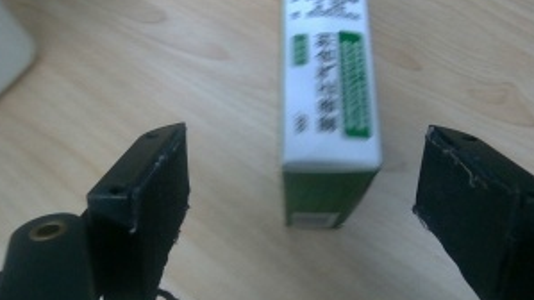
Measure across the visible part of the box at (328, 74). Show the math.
Actual size ≈ 2.7 cm
Endpoints: (283, 74), (372, 74)
Size in the image = 372 - 283 = 89 px
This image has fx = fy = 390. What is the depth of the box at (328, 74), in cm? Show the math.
Depth = focal length × actual size / size in the image = 390 × 2.7 / 89 = 11.8 cm
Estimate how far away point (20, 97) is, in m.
0.222
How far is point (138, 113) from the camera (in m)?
0.216
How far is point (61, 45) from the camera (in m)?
0.236
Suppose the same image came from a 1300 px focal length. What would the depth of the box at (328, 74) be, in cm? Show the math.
Depth = focal length × actual size / size in the image = 1300 × 2.7 / 89 = 39.4 cm
